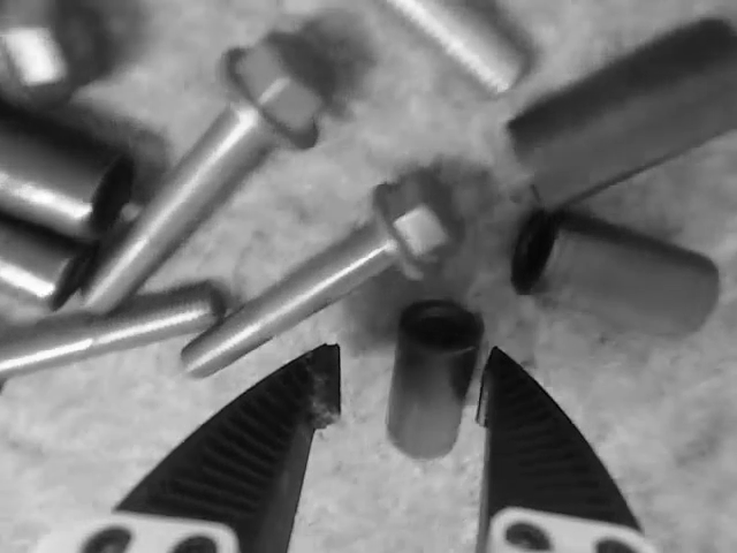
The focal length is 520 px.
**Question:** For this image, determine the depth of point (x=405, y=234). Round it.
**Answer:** The camera is separated from point (x=405, y=234) by 9 centimeters.

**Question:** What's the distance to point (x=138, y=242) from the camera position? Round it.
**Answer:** The estimated depth of point (x=138, y=242) from the camera is 11 centimeters.

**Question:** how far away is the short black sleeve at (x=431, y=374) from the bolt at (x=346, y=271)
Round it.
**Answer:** Measured point to point, the bolt at (x=346, y=271) and the short black sleeve at (x=431, y=374) are 3 centimeters apart.

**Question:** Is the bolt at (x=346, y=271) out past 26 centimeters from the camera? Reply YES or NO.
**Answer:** NO

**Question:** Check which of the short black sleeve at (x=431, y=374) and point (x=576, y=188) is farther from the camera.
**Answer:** Seen from the camera, of the short black sleeve at (x=431, y=374) and point (x=576, y=188) the further one is the short black sleeve at (x=431, y=374).

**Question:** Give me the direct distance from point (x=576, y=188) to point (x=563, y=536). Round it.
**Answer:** As the crow flies, point (x=576, y=188) to point (x=563, y=536) is 5 centimeters.

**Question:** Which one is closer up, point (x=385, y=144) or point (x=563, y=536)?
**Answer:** When point (x=385, y=144) and point (x=563, y=536) are compared by distance to the camera, the closer is point (x=563, y=536).

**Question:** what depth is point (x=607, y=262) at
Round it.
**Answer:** Point (x=607, y=262) has a depth from the camera of 10 centimeters.

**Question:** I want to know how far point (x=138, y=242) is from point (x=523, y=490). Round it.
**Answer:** A string stretched from point (x=138, y=242) to point (x=523, y=490) would measure 9 centimeters.

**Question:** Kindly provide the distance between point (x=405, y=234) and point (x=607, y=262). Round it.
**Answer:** The 3D distance between point (x=405, y=234) and point (x=607, y=262) comes to 4 centimeters.

